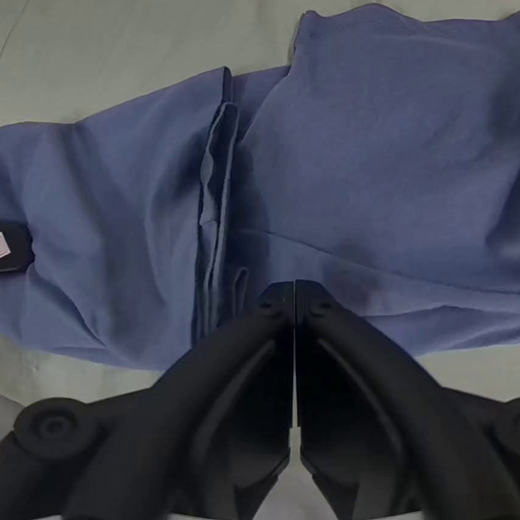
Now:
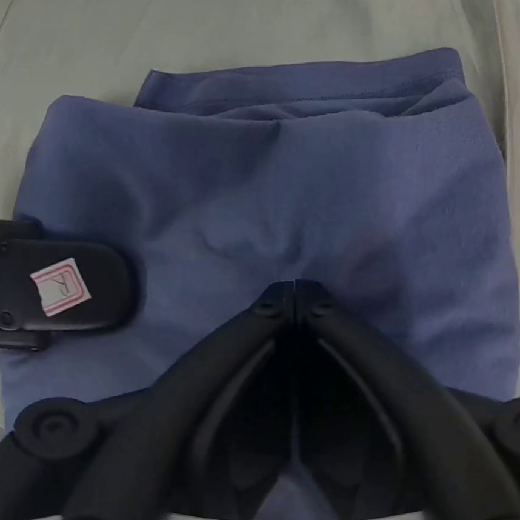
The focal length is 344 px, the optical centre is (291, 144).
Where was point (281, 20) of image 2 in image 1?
[212, 42]
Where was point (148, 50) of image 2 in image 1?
[114, 77]
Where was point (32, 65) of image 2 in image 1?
[29, 86]
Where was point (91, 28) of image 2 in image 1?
[76, 55]
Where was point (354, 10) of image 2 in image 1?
[266, 30]
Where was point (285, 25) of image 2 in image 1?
[215, 46]
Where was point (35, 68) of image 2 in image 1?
[31, 88]
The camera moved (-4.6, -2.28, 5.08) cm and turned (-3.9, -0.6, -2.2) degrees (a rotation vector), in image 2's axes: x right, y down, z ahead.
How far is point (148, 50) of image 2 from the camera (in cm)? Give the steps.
In image 1: (114, 77)
Lens distortion: too large to triangulate
Depth ≈ 20.2 cm
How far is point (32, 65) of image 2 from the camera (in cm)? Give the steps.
In image 1: (29, 86)
Lens distortion: too large to triangulate
Depth ≈ 23.9 cm
